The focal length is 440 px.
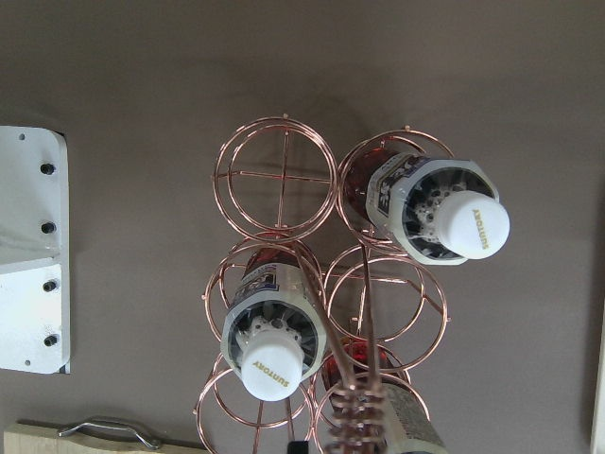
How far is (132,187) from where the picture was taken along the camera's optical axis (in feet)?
1.47

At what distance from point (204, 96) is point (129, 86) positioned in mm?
77

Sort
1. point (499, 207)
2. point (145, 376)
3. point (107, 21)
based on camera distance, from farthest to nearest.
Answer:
point (145, 376) > point (107, 21) > point (499, 207)

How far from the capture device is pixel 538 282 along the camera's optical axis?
42.3 centimetres

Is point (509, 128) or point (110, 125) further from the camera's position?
point (110, 125)

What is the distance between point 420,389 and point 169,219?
30.9cm

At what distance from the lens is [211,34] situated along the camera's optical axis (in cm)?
41.9

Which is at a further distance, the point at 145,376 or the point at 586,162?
the point at 145,376

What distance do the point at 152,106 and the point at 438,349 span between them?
37.4 centimetres

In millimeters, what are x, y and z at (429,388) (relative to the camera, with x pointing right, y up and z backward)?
(129, -162, -449)

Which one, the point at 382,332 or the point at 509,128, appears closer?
the point at 509,128

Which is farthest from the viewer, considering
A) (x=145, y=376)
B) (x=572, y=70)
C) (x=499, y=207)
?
(x=145, y=376)

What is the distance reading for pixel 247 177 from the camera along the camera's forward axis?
1.432ft

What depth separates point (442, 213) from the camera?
22.6 centimetres

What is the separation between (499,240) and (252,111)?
281mm

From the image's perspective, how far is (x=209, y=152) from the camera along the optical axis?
43.6 centimetres

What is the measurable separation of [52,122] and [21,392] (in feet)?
1.00

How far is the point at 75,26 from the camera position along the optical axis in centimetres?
43.1

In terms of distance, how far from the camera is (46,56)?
43.8 cm

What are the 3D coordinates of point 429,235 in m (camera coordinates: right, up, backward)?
(0.069, -0.003, -0.240)

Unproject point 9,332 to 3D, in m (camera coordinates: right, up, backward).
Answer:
(-0.322, -0.113, -0.481)

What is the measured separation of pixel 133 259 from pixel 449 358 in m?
0.34

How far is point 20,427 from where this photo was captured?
19.58 inches
